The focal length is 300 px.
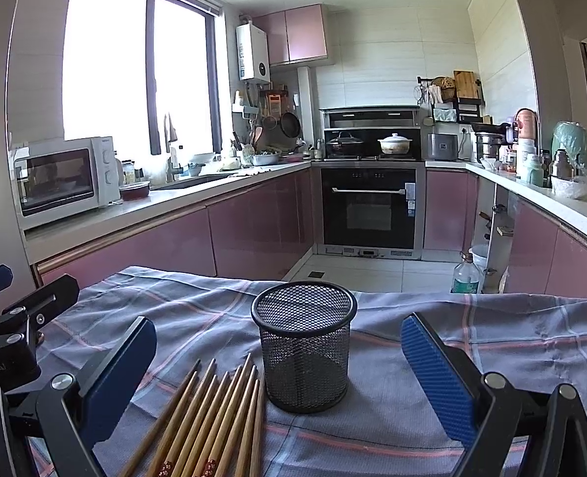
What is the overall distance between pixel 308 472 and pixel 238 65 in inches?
106.24

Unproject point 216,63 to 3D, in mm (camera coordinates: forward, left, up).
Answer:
(2150, 624, 1461)

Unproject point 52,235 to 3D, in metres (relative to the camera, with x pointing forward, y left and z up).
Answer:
(0.581, 0.604, 0.005)

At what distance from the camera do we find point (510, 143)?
1.472 m

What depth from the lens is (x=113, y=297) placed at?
1.433 feet

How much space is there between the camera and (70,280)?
0.443 ft

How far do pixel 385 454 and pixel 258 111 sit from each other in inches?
106.69

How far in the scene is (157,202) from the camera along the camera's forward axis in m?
0.900

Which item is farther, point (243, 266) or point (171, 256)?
point (243, 266)

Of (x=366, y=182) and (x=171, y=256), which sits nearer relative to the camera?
(x=171, y=256)

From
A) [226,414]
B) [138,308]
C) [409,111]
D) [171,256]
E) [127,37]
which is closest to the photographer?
[226,414]

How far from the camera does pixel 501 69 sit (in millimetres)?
1544

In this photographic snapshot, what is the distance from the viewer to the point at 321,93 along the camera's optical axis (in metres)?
2.681

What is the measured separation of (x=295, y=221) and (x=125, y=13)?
186.3 centimetres

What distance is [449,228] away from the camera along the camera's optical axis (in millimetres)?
2135

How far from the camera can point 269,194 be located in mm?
1717

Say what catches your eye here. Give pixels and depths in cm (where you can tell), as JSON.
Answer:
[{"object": "mesh cup", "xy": [305, 343]}, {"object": "cloth", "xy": [521, 367], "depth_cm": 23.8}]

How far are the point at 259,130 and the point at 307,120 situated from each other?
63.7 cm
